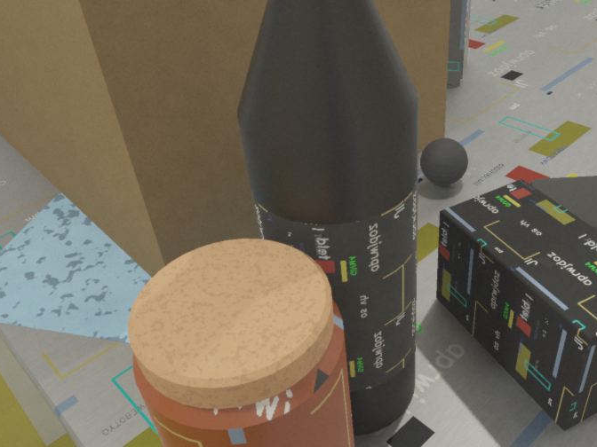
Input: Judging by depth only, is the spot at column 20, row 129 nearer to the viewer than the jar at column 242, row 349?
Output: no
Input: What's the camera depth reading for the box at column 553, row 300? Reply in plain English.
Output: Approximately 0.300 m.
Input: What's farther from the viewpoint: the ball at column 443, row 161 or the spot at column 473, row 440? Reply in plain English.
Output: The ball at column 443, row 161, it's more distant.
Input: How far is the box at column 553, row 300 from the jar at column 242, row 349? Reply in plain English.
Output: 0.175 m
Input: How much farther into the scene does the spot at column 473, row 387 lie than the spot at column 224, row 292? Reply in plain English.
Output: Roughly 0.129 m farther from the camera.
Input: What's the range from the camera to the spot at column 409, row 374? Reply in plain English.
Output: About 0.333 m from the camera.
Input: Depth of the spot at column 529, row 10 from the viewer? Reply in plain English.
Output: It's about 0.818 m away.
Input: Along the viewing direction, how far away is the spot at column 147, row 105? Reply in plain English.
Output: Roughly 0.361 m from the viewpoint.
